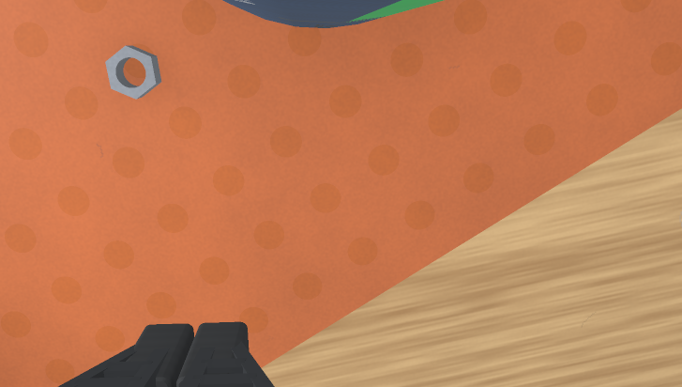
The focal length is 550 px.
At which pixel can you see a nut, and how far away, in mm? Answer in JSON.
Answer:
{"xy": [120, 79], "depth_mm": 115}

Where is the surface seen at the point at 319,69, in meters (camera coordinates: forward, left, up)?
(0.121, 0.005, 0.027)

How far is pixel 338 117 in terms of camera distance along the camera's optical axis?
0.124 meters

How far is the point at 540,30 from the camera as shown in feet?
0.399

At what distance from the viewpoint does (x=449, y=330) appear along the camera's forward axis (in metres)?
0.142

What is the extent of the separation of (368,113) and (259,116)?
0.081 ft

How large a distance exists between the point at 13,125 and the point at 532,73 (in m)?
0.117

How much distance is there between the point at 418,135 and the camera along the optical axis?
0.126m

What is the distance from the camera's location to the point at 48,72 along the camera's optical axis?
0.117m

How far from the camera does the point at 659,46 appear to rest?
0.408 feet

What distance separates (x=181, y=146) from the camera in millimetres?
123

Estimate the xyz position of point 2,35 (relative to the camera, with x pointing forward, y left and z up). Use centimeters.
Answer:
(11.4, 7.2, 3.4)

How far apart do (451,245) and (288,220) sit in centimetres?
4.0

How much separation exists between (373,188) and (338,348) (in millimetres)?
44

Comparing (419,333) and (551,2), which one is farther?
(419,333)

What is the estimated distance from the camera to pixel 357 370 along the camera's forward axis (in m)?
0.143
